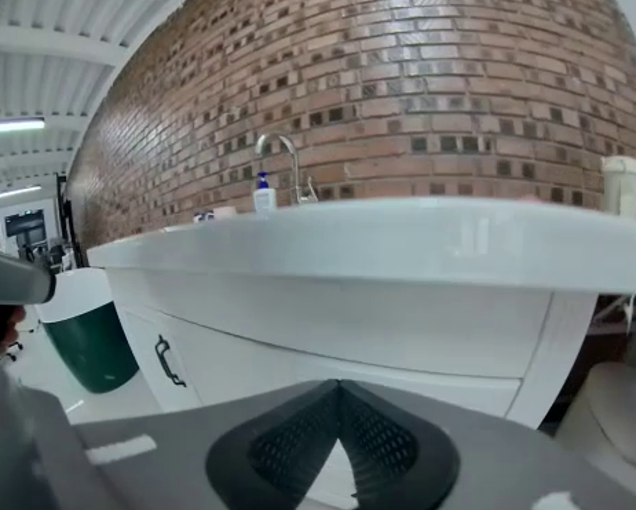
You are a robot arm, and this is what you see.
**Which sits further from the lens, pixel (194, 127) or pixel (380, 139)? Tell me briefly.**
Pixel (194, 127) is further.

